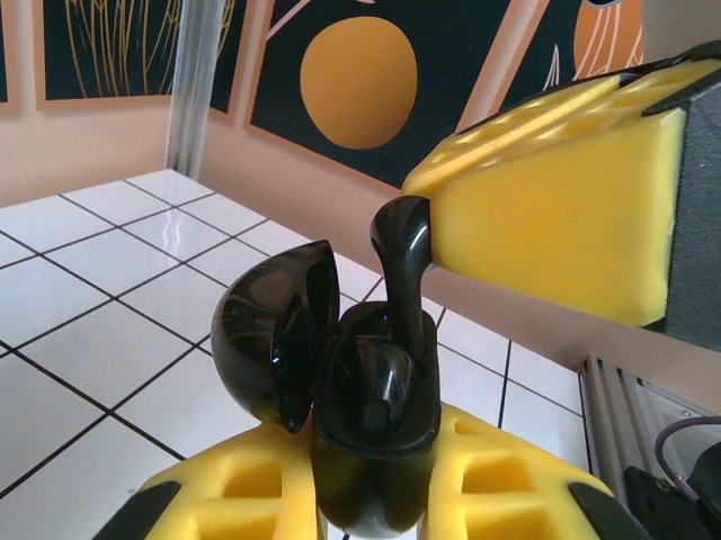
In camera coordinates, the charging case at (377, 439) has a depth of 6.3 cm.
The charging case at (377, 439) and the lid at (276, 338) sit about 2.0 cm from each other.
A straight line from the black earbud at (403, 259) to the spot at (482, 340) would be 55.6 cm long.
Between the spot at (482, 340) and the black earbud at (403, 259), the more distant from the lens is the spot at (482, 340).
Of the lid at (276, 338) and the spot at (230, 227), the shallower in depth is the lid at (276, 338).
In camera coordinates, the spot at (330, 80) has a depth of 64.6 cm.
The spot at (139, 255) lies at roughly 51.0 cm from the camera.
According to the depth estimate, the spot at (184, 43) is 66.2 cm from the camera.
